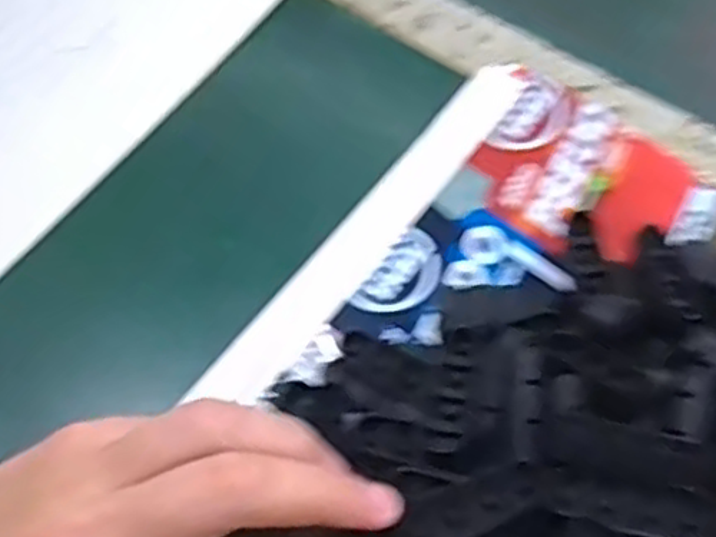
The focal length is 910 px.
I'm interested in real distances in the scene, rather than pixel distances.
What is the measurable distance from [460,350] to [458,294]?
52 mm

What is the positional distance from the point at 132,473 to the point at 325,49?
265 mm

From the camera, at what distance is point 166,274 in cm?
43.2

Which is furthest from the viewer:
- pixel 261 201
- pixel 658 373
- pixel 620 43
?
pixel 620 43

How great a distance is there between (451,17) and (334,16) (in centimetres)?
6.1

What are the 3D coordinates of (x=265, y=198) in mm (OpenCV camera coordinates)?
(-45, -35, 447)

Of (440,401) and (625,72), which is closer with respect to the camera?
(440,401)

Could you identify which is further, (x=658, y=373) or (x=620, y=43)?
(x=620, y=43)

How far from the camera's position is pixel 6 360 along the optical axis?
402 mm

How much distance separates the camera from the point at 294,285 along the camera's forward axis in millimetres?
401

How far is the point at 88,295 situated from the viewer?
1.379 feet

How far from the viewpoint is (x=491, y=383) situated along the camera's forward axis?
32.0 cm

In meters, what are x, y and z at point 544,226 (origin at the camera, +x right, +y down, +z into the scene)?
(0.081, -0.019, 0.392)

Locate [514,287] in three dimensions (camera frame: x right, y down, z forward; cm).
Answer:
(6.5, 0.7, 37.7)

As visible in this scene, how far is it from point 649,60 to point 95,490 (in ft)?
1.38

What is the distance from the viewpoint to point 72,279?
41.8cm

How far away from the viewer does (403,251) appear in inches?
15.37

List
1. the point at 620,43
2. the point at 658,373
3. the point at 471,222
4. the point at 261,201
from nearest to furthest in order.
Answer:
the point at 658,373 < the point at 471,222 < the point at 261,201 < the point at 620,43

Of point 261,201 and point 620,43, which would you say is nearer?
point 261,201

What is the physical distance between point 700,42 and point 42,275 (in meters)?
0.40

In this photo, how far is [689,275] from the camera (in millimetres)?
355

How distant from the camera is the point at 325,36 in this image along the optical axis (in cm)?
46.4

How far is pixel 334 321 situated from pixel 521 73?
5.77 inches
